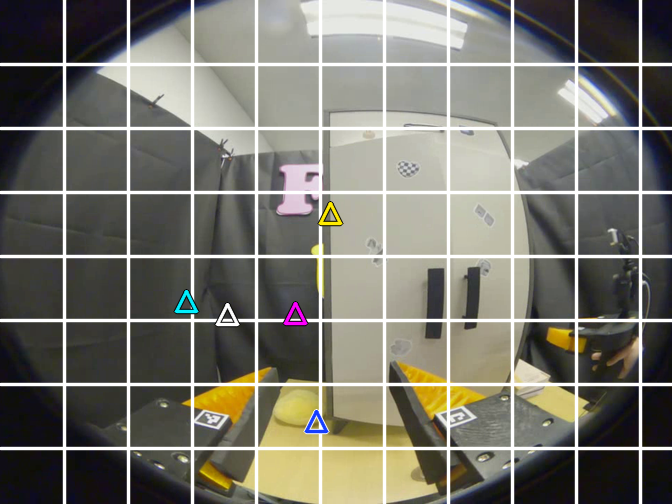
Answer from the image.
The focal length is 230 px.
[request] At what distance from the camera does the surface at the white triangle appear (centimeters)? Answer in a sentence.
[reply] That's 94.3 centimetres.
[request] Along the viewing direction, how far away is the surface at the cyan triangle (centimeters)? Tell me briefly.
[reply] Depth: 79.4 centimetres.
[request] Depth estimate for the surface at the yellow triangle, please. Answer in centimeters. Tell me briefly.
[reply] Around 52.7 centimetres.
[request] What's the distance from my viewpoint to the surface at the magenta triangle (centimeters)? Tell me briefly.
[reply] Approximately 97.7 centimetres.
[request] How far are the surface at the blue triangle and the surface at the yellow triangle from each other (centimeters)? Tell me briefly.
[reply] 75.5 centimetres or so.
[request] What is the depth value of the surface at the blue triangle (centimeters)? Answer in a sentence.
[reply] Its depth is about 54.6 centimetres.
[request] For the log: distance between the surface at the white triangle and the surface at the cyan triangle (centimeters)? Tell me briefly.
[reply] Best guess: 22.2 centimetres.
